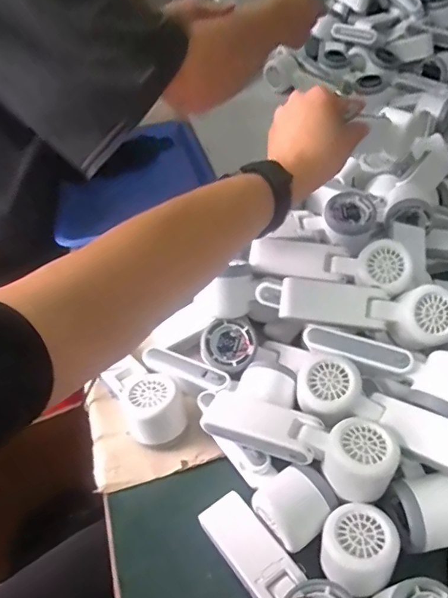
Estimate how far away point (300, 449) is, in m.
0.387
